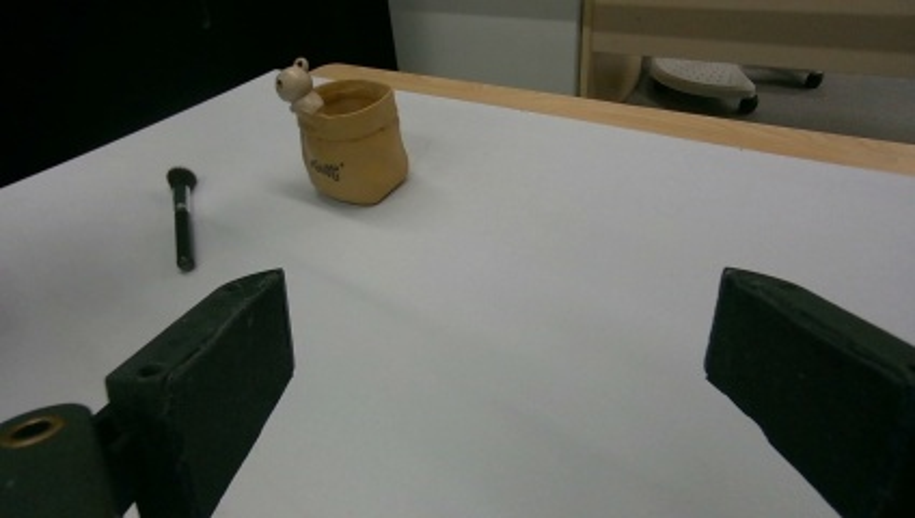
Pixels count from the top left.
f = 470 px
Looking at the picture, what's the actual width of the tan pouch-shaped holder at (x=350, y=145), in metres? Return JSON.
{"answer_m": 0.074}

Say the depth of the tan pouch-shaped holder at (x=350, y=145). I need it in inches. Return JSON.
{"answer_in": 13.4}

